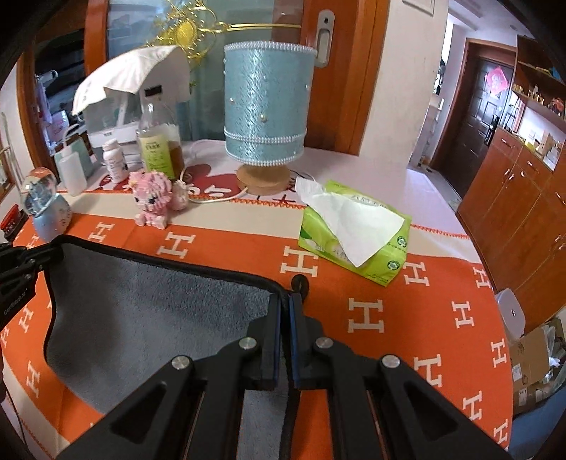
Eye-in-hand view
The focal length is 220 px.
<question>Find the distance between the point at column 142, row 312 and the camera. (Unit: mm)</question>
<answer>197 mm</answer>
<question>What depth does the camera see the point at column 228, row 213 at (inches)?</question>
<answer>13.1 in</answer>
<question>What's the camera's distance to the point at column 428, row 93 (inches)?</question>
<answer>14.2 in</answer>
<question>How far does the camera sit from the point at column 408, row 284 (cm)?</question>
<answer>26.5 cm</answer>
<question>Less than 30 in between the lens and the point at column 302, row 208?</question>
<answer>yes</answer>
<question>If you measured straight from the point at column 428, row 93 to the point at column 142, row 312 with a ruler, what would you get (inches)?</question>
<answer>28.5 in</answer>
